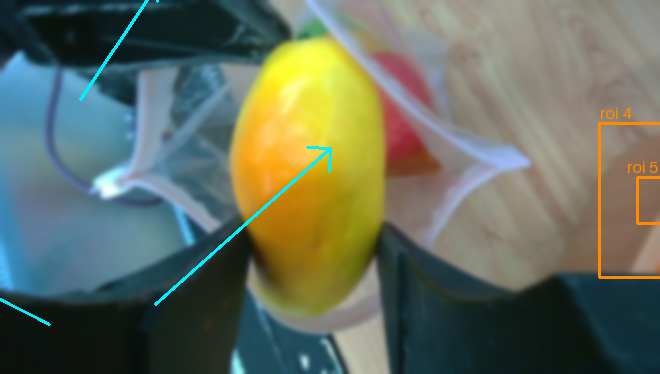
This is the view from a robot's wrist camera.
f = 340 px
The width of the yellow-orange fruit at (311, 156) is 5.5 cm.
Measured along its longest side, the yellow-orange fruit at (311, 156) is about 10.4 cm.
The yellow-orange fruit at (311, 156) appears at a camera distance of 10.4 cm.
